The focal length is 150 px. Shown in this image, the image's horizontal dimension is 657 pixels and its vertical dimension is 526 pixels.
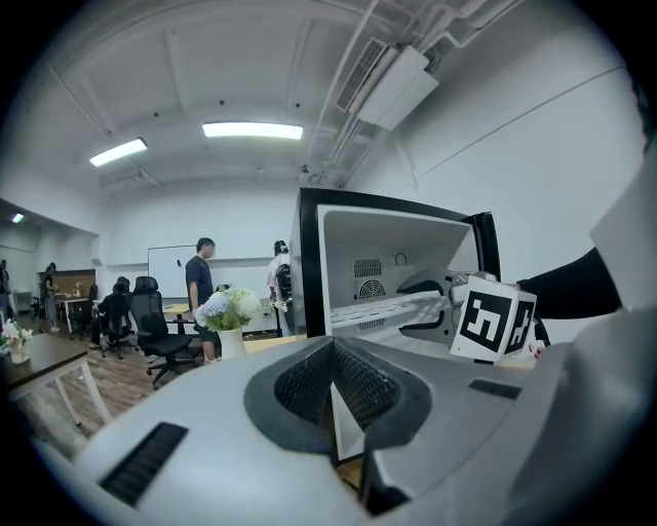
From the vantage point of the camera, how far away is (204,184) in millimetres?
2357

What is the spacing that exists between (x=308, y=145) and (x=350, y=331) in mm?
2851

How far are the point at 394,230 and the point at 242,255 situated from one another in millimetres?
2905

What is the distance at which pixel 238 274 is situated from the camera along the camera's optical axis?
2.620m

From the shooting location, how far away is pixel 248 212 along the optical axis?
2.673 m

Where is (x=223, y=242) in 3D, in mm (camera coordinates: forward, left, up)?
(2494, 1946, 329)

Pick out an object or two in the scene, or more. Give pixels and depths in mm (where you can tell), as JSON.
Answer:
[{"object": "shelf", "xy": [395, 305]}, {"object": "fridge", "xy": [307, 268], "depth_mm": 170}]

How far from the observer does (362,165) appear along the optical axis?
8.616ft

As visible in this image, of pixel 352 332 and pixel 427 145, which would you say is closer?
pixel 352 332

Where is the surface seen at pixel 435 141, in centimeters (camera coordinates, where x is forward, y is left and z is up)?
(126.6, -117.5, 133.4)

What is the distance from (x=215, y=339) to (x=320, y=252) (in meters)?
2.049

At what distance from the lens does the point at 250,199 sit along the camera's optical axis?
268.9cm

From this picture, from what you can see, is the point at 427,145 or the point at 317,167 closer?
the point at 427,145

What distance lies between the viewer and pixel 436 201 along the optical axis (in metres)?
1.415

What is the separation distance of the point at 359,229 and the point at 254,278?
2.876 meters

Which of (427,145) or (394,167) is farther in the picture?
(394,167)

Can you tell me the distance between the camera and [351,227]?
0.247 meters

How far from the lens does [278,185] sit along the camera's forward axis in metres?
2.883
